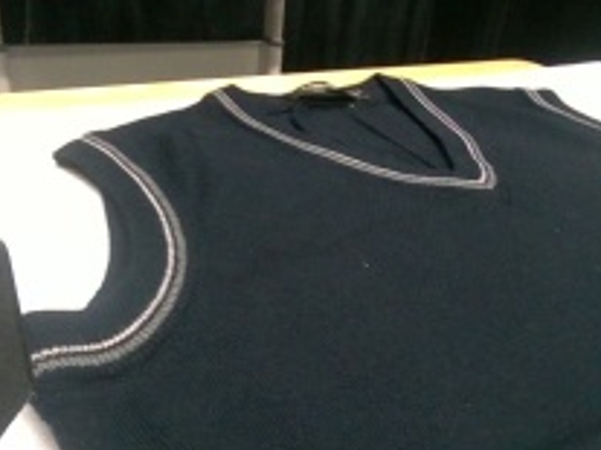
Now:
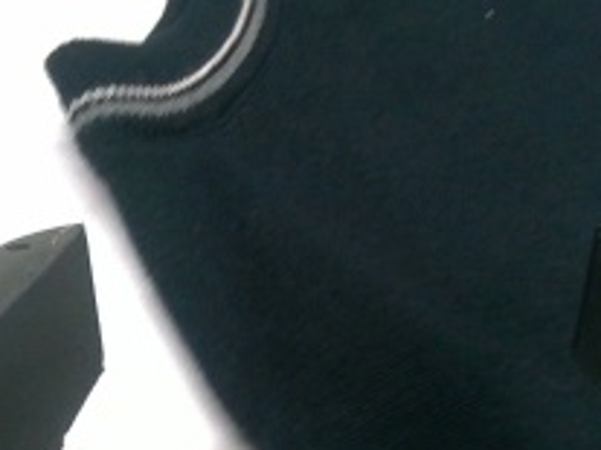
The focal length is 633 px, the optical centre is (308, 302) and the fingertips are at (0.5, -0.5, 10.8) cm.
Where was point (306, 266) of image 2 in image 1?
out of view
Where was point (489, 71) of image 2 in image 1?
[366, 302]
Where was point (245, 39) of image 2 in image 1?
[168, 299]
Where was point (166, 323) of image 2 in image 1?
out of view
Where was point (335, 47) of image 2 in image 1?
[241, 300]
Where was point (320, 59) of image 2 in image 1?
[229, 308]
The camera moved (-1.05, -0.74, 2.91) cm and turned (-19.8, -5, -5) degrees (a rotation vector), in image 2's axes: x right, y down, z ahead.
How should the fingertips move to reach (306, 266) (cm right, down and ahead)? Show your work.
Match in image 1: out of view, so can't triangulate
Estimated depth ~ 14.0 cm
Right of the camera = (x - centre x) * depth / focal length = (306 - 308) * 14.0 / 633 = 0.0 cm
Down from the camera = (y - centre y) * depth / focal length = (266 - 302) * 14.0 / 633 = -0.8 cm
Offset = (right, down, depth) - fingertips = (0.0, -0.8, 14.0) - (0.5, -0.5, 10.8) = (-0.5, -0.3, 3.2) cm
Between the fingers? no
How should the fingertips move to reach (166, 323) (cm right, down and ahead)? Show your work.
Match in image 1: out of view, so can't triangulate
Estimated depth ~ 13.3 cm
Right of the camera = (x - centre x) * depth / focal length = (166 - 308) * 13.3 / 633 = -3.0 cm
Down from the camera = (y - centre y) * depth / focal length = (323 - 302) * 13.3 / 633 = 0.4 cm
Offset = (right, down, depth) - fingertips = (-3.0, 0.4, 13.3) - (0.5, -0.5, 10.8) = (-3.5, 0.9, 2.5) cm
Between the fingers? no
